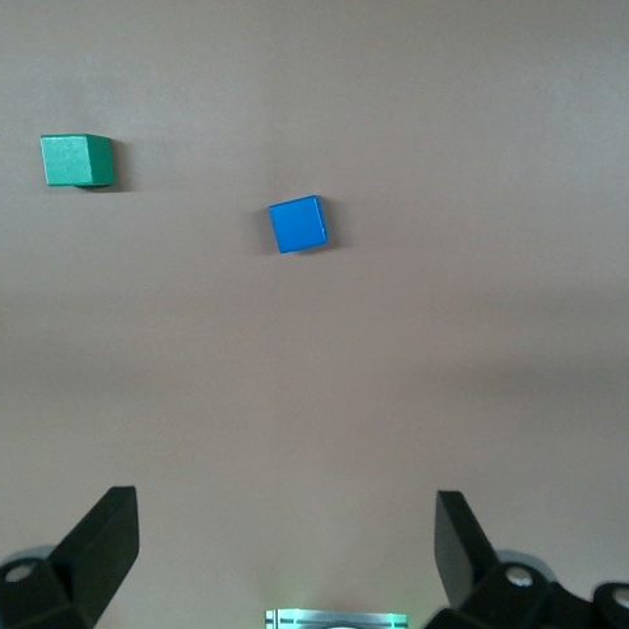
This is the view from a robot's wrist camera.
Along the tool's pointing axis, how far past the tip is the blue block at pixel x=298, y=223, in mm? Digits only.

364

